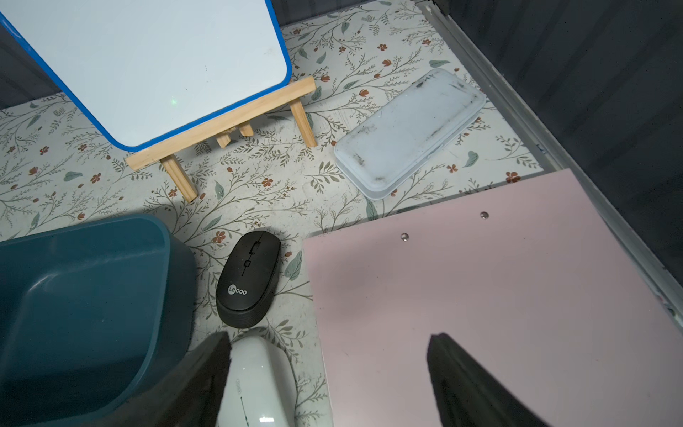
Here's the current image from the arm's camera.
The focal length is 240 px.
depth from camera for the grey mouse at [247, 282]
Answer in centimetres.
24.8 centimetres
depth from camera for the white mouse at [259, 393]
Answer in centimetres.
20.4 centimetres
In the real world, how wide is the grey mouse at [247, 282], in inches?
2.4 inches
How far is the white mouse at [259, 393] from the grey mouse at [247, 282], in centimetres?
9.2 centimetres
